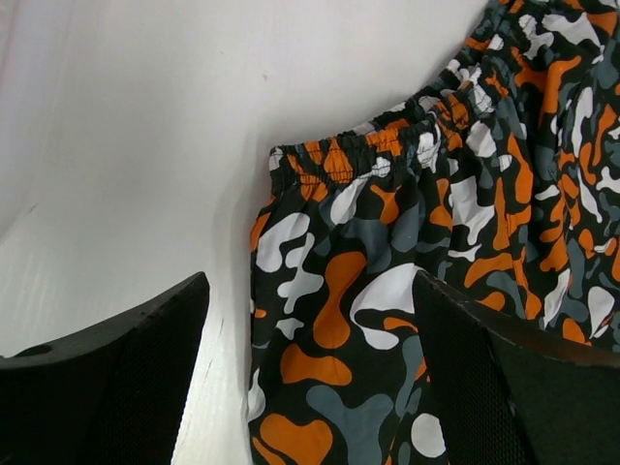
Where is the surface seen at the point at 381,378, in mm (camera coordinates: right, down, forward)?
(34, 74, 186)

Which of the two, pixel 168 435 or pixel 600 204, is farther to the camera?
pixel 600 204

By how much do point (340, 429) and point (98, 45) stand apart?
23.0cm

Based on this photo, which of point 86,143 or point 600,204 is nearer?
point 86,143

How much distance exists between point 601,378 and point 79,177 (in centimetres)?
21.5

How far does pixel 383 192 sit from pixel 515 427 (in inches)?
5.85

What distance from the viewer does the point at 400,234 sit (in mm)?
201

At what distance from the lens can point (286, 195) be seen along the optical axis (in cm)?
19.9

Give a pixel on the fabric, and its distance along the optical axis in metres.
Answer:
[435,224], 0.211 metres

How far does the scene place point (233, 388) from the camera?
0.222 meters

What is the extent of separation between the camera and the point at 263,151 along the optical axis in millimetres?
226

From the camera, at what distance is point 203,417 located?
0.215 m

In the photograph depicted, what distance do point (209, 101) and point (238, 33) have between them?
4.5cm

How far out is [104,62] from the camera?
192 millimetres

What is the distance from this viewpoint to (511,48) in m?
0.279

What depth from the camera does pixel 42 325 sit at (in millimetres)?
183

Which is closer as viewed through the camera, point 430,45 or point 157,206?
point 157,206

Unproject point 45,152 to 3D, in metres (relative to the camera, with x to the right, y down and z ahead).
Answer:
(-0.132, -0.038, 0.183)
